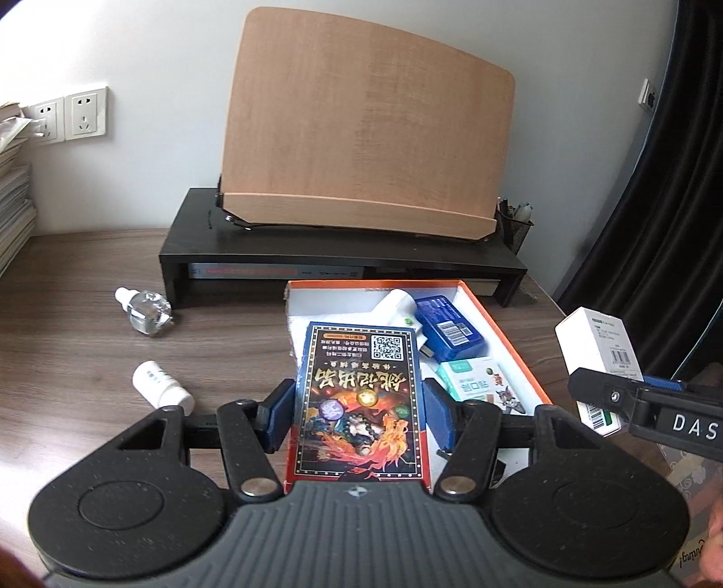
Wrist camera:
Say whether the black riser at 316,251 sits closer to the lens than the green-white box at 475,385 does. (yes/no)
no
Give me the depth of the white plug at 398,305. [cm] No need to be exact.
36 cm
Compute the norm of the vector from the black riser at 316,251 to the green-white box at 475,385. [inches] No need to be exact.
9 in
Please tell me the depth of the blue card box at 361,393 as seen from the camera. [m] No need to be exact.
0.14 m
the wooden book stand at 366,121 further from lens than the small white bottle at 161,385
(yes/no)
yes
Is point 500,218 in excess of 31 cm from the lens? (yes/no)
yes
